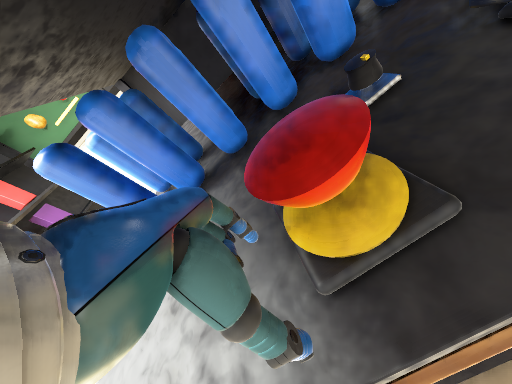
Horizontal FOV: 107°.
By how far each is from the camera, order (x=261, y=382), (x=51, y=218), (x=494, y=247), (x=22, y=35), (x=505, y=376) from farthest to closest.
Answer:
1. (x=51, y=218)
2. (x=505, y=376)
3. (x=22, y=35)
4. (x=261, y=382)
5. (x=494, y=247)

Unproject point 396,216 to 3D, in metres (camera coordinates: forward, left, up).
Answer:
(0.146, -0.108, -0.019)

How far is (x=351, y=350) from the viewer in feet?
0.458

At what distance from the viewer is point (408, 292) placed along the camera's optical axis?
0.138 metres

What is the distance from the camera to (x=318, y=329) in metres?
0.160

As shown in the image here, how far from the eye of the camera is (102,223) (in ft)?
0.194

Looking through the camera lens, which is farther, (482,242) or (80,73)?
(80,73)

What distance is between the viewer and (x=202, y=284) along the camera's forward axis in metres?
0.077

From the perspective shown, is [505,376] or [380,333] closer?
[380,333]

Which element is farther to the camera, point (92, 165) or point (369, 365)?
point (92, 165)

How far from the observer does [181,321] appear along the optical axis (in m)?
0.266

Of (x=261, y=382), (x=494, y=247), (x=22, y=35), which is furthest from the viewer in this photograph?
(x=22, y=35)

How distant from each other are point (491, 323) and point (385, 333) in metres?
0.056

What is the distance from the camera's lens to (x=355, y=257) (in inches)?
6.15

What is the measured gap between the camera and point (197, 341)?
0.230m

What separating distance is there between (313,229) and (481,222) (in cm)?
11.5

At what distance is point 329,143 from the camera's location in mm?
115

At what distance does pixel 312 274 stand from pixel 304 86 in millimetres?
427

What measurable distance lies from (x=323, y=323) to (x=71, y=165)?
51.4cm

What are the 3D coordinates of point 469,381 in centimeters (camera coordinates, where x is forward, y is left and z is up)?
(58.6, -65.7, -58.4)

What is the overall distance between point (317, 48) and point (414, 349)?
0.490 m

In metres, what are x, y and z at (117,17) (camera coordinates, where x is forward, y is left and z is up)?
(0.582, 0.424, 0.534)

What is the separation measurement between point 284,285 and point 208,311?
0.459 feet
